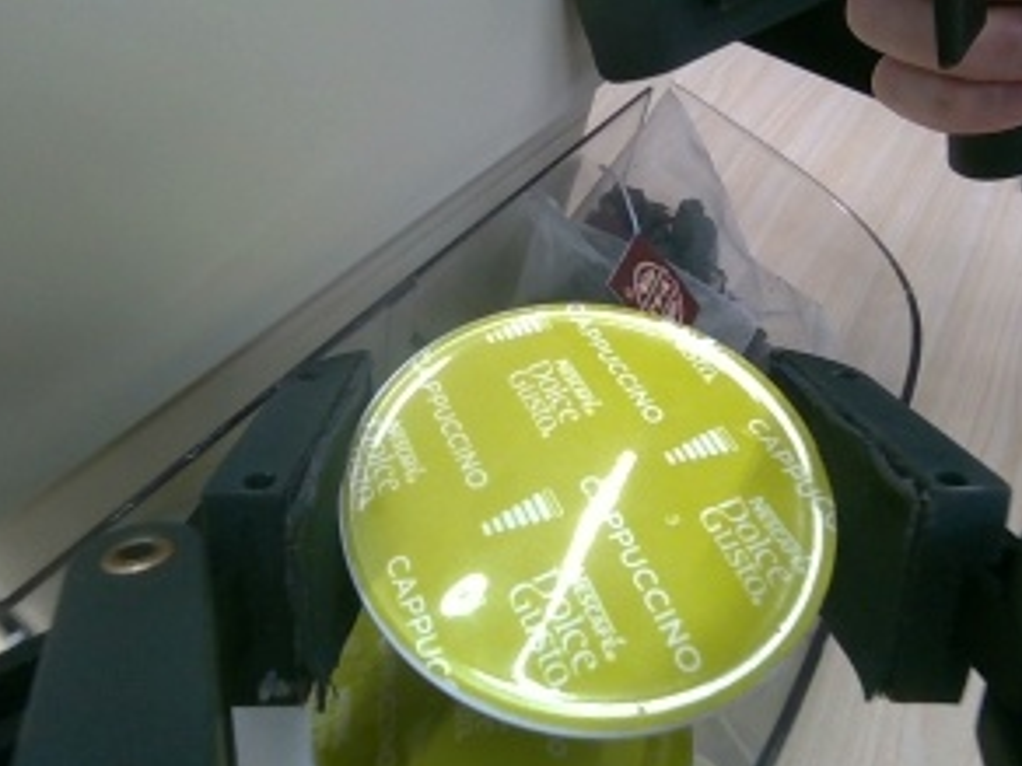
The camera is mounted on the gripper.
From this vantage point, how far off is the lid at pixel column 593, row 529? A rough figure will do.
approx. 7 centimeters
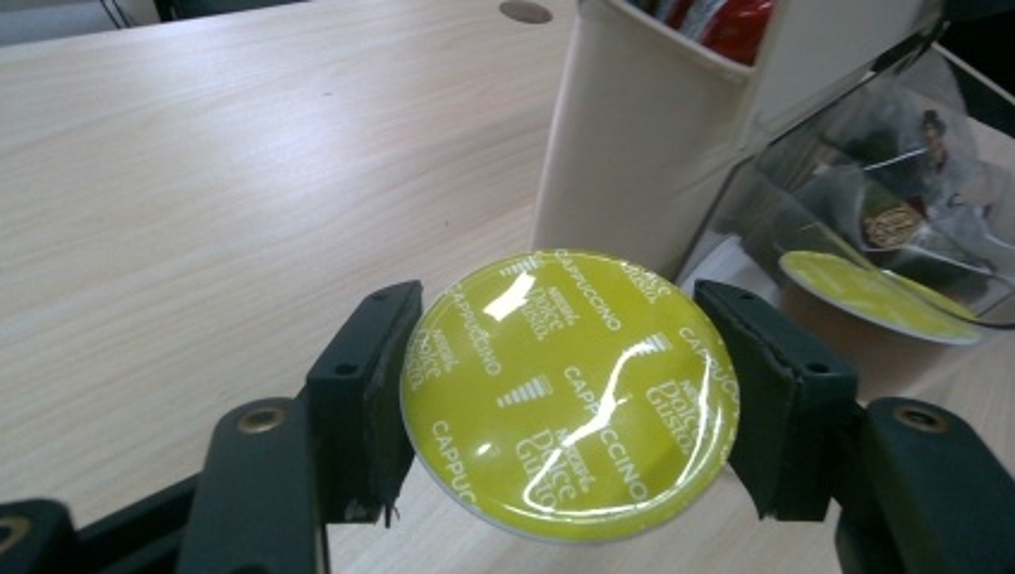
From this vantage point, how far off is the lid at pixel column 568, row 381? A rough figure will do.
approx. 8 centimeters
